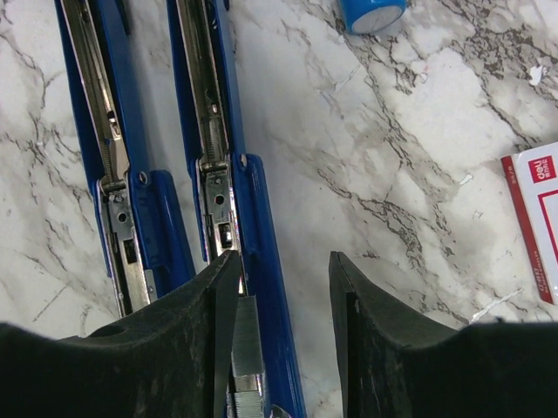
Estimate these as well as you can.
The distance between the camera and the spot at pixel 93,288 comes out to 20 centimeters.
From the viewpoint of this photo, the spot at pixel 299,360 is 18 centimeters away.
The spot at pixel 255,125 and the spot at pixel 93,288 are 12 centimeters apart.
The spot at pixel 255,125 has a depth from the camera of 19 centimeters.
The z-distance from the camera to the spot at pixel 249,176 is 17 centimeters.
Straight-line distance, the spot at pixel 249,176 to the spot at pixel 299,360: 9 centimeters.
